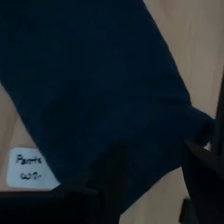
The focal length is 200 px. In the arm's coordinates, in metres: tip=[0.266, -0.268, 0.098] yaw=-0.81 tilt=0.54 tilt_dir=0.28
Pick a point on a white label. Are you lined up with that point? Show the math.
White label: pixel (31, 168)
Going straight down, the gripper lands at: (124, 144)
Error right in the image ≈ -0.086 m
Error up in the image ≈ -0.021 m
Image right, in the arm's axes = (cos(yaw), sin(yaw)) = (cos(-0.81), sin(-0.81)) = (0.689, -0.724)
Image up, in the arm's axes = (-sin(yaw), cos(yaw)) = (0.724, 0.689)
Move = error right * image right + error up * image up = -0.086 * (0.689, -0.724) + (-0.021) * (0.724, 0.689) = (-0.074, 0.048) m
Target = tip + move = (0.266, -0.268) + (-0.074, 0.048) = (0.192, -0.220) m
Distance to move = sqrt((-0.074)^2 + 0.048^2) = 0.088 m
Lined up (within 0.02 m)? 0.088 >= 0.02, so no
